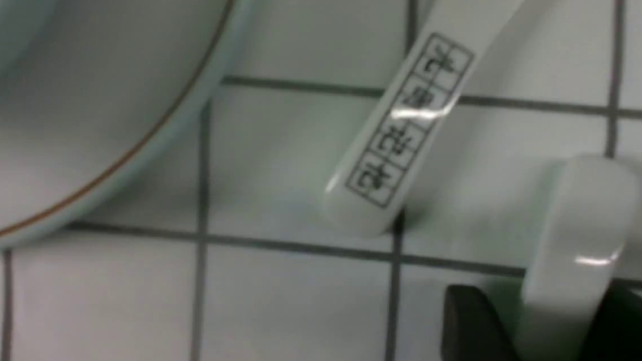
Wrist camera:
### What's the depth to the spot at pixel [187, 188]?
0.127m

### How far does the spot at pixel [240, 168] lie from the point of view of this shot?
0.125m

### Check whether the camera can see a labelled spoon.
Yes

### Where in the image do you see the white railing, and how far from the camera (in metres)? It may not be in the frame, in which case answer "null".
null

